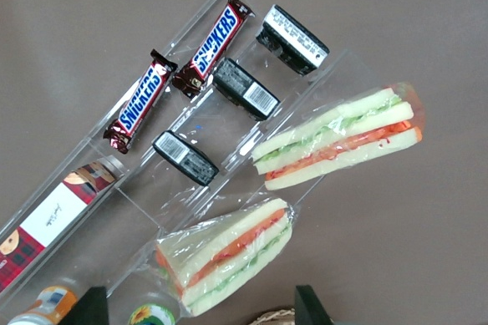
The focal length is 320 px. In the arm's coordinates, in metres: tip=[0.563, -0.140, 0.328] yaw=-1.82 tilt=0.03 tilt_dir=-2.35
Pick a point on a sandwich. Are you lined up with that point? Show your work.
Sandwich: pixel (208, 259)
Going straight down, the gripper lands at: (213, 182)
Gap right in the image ≈ -0.002 m
Gap up in the image ≈ -0.025 m
Image right, in the arm's axes = (cos(yaw), sin(yaw)) = (cos(-1.82), sin(-1.82)) = (-0.247, -0.969)
Image up, in the arm's axes = (-sin(yaw), cos(yaw)) = (0.969, -0.247)
Move = gap right * image right + gap up * image up = -0.002 * (-0.247, -0.969) + (-0.025) * (0.969, -0.247) = (-0.024, 0.008) m
Goal = tip + move = (0.563, -0.140) + (-0.024, 0.008) = (0.539, -0.132) m
Distance to move = sqrt((-0.024)^2 + 0.008^2) = 0.025 m
Lined up (within 0.02 m)? 0.025 >= 0.02, so no
